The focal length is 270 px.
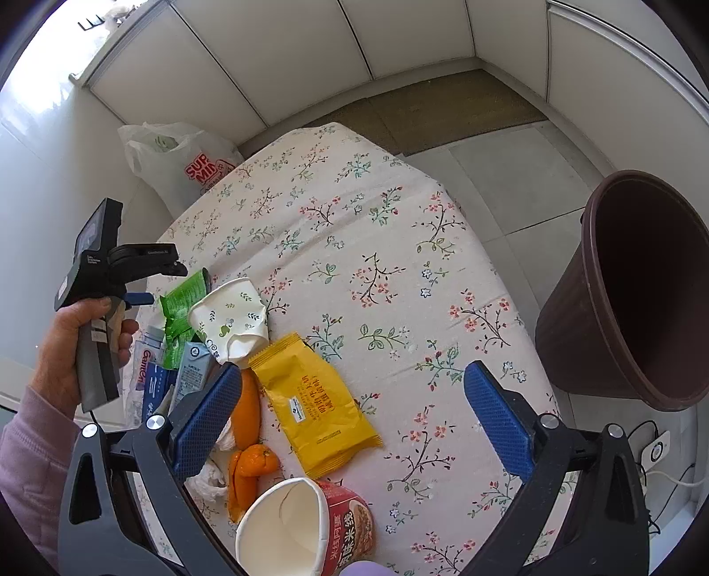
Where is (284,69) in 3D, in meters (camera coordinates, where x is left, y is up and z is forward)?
(0.217, 0.685, 0.626)

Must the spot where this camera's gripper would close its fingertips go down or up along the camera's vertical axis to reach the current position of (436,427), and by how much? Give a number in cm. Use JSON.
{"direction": "down", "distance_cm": 7.3}

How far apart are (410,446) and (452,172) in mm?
599

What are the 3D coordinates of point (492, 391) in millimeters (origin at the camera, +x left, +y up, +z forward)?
(-49, -36, 84)

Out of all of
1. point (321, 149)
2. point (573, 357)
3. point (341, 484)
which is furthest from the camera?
point (321, 149)

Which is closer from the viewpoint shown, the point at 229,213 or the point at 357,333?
the point at 357,333

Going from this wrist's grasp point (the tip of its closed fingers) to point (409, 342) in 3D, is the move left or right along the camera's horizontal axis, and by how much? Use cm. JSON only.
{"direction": "right", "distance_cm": 4.5}

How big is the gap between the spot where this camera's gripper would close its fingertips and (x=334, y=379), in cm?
10.3

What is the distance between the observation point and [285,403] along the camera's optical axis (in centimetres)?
22.7

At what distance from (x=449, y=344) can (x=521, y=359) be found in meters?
0.063

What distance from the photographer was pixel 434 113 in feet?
2.239

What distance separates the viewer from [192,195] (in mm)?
715

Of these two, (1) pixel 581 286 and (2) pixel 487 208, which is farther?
(2) pixel 487 208

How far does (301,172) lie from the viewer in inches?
14.12

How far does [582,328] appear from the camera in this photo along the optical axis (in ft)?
0.651

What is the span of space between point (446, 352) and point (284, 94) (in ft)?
2.981

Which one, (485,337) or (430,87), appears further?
(430,87)

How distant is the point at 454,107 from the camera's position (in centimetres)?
66.8

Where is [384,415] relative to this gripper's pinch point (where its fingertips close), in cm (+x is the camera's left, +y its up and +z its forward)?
(-2.4, -6.8, 8.0)

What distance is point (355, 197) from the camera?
303mm

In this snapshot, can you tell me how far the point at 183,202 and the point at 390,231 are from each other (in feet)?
2.510

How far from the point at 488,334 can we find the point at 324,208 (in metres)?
0.225

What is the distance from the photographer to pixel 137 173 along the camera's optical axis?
0.596 m

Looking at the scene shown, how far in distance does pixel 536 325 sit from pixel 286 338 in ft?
1.377

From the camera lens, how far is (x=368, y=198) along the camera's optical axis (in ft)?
0.970

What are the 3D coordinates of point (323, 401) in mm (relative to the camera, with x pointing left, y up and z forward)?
(26, -94, 215)

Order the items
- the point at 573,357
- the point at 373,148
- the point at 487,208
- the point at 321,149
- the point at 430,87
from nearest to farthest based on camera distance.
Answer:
the point at 573,357 → the point at 373,148 → the point at 321,149 → the point at 487,208 → the point at 430,87
